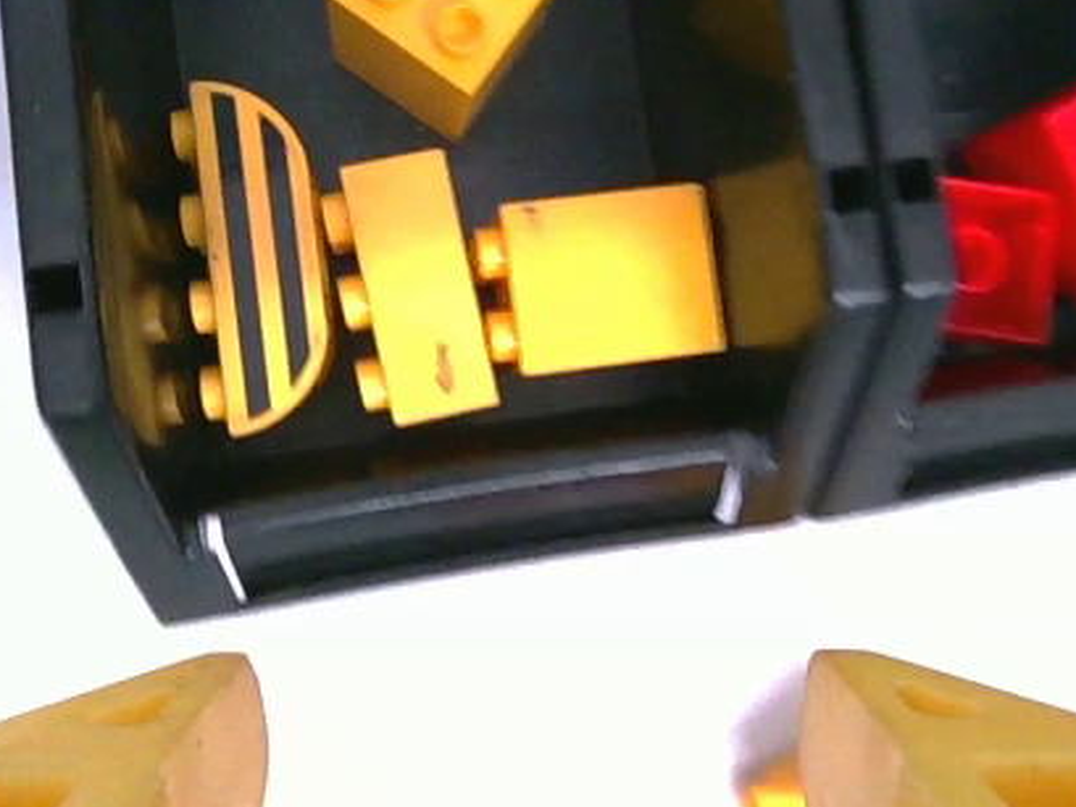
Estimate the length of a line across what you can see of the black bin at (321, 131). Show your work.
Real size ≈ 12.0 cm
Endpoints: (16, 161), (857, 79)
Apparent size = sqrt((857 - 16)^2 + (161 - 79)^2) = 845 px
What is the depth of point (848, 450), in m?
0.178
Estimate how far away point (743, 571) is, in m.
0.226
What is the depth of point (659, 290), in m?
0.191
